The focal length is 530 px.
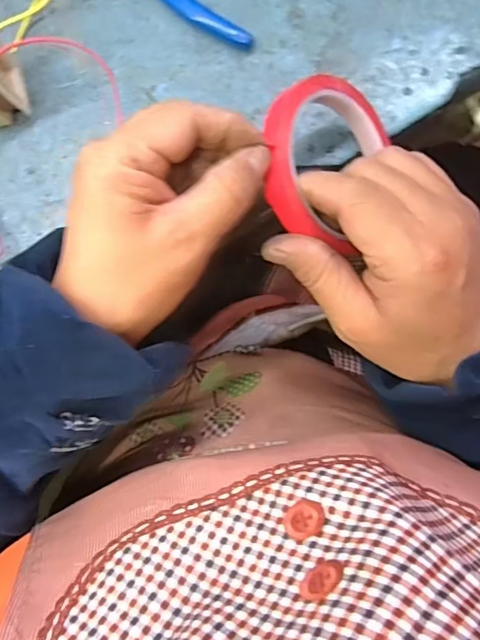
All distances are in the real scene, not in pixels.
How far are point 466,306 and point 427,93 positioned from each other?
0.491ft

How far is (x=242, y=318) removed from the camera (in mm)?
477

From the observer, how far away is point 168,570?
0.215 metres

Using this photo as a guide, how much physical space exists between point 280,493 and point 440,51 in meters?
0.281

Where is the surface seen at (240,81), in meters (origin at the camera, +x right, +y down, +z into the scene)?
(-0.001, -0.155, 0.345)

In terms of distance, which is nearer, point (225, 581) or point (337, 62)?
point (225, 581)

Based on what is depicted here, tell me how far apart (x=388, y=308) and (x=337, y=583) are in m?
0.133

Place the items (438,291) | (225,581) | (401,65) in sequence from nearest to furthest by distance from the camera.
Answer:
(225,581), (438,291), (401,65)

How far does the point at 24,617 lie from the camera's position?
212 mm

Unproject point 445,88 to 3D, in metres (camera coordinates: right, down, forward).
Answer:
(0.124, -0.141, 0.337)

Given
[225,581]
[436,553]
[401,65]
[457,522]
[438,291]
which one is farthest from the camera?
[401,65]

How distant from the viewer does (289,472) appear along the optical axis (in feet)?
0.770

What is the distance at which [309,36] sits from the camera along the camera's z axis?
34.4cm

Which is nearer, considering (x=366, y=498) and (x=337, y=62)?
(x=366, y=498)

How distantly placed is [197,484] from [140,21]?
0.300 metres

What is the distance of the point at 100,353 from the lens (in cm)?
23.9

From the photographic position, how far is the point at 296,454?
0.246 metres

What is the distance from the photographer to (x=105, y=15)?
35.5 centimetres

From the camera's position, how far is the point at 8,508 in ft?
0.922

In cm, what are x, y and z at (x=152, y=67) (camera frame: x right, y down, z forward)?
(-5.9, -16.9, 35.0)

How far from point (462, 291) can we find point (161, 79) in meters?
0.232

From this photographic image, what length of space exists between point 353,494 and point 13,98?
311mm

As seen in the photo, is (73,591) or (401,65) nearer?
(73,591)
